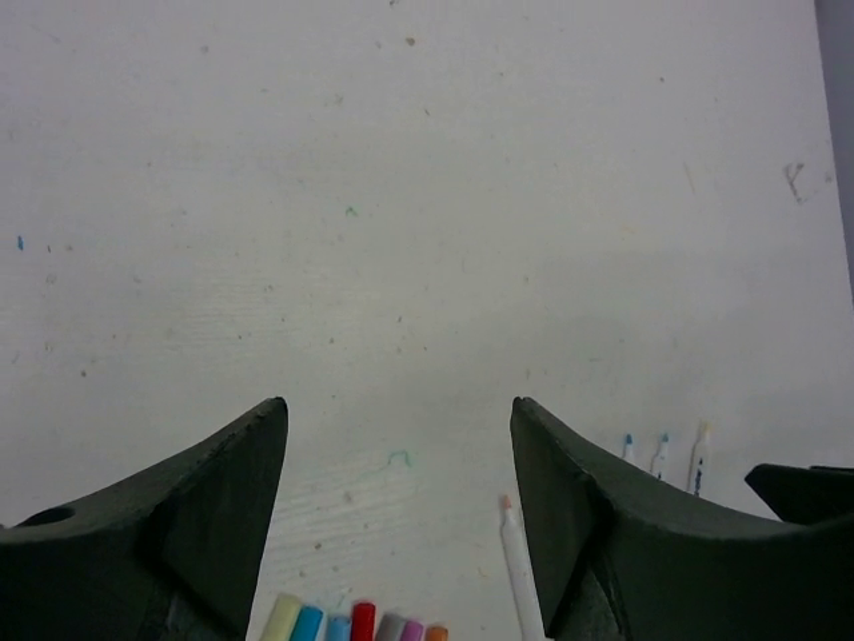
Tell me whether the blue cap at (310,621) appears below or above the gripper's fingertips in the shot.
Below.

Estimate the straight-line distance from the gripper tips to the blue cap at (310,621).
188 millimetres.

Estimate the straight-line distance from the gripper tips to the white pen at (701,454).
373 millimetres.

